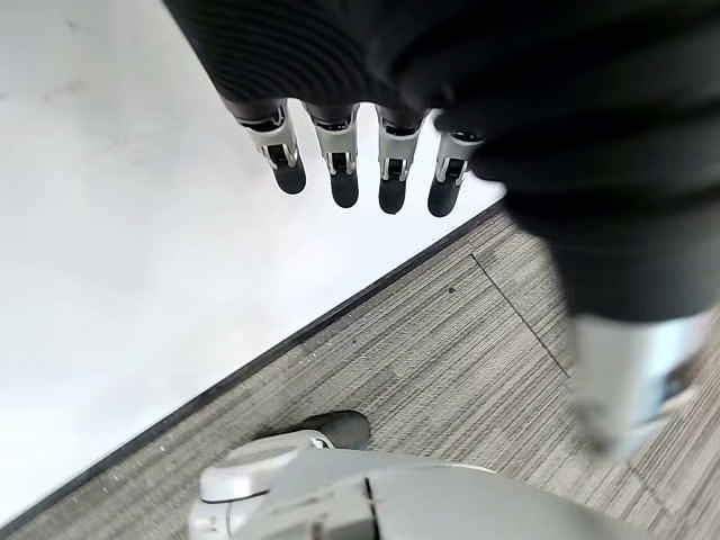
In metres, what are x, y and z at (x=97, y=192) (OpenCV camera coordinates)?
(-0.173, -0.062, 0.226)

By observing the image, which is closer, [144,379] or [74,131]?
[74,131]

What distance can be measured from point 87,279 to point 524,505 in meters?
0.314

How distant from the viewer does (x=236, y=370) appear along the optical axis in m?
0.559

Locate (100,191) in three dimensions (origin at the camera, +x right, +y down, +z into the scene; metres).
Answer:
(-0.172, -0.062, 0.227)

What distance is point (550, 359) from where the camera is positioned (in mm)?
694

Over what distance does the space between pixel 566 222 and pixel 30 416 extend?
47.9cm

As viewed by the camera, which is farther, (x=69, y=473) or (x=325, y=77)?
(x=69, y=473)

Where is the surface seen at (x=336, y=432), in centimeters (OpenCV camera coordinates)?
(-5.0, 22.9, 56.3)

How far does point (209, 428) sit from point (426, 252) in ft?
1.593

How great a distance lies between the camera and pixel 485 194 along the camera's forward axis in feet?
2.100

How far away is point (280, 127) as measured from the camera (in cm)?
12.4

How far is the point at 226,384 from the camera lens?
55.3 centimetres

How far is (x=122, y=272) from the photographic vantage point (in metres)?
0.283

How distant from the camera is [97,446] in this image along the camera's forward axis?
0.466 meters

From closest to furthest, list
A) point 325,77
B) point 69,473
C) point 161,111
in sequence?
point 325,77
point 161,111
point 69,473

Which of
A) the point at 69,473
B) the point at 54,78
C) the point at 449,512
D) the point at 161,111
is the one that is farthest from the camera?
the point at 69,473

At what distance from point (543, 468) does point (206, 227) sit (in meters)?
0.667

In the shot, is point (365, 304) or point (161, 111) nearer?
point (161, 111)

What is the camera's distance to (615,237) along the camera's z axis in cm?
6.5

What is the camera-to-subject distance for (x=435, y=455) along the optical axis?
59.4cm

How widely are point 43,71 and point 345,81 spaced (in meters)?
0.192
